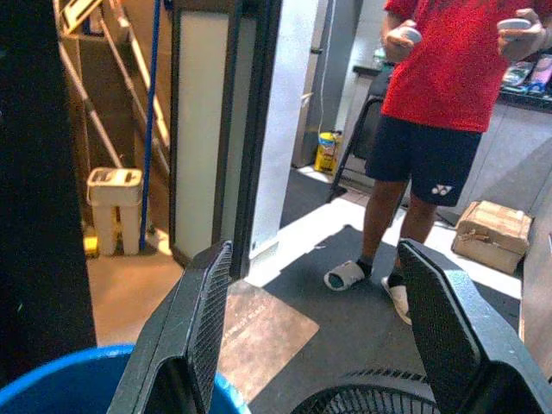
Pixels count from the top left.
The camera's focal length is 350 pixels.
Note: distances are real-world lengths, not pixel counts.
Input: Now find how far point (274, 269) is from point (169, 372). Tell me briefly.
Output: The distance separating point (169, 372) and point (274, 269) is roughly 1.361 metres.
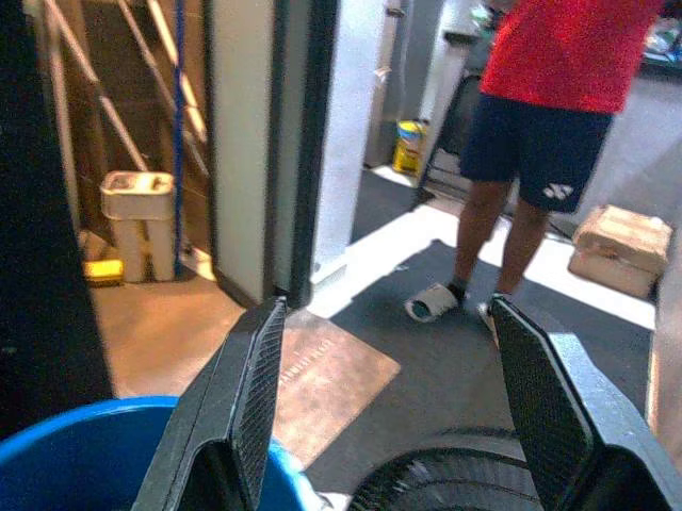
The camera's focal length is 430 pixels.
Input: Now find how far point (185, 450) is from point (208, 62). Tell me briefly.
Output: The distance separating point (208, 62) and point (185, 450) is roughly 1.175 metres.
